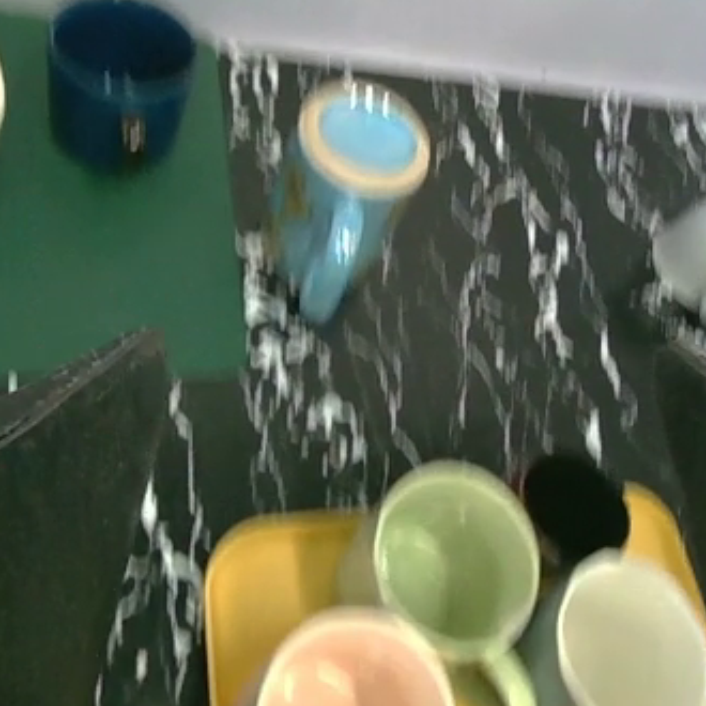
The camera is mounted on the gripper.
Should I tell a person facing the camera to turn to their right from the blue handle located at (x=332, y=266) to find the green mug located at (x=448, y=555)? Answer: No.
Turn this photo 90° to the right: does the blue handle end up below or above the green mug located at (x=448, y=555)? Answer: Above.
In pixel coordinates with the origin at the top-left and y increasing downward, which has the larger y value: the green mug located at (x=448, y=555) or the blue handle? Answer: The green mug.
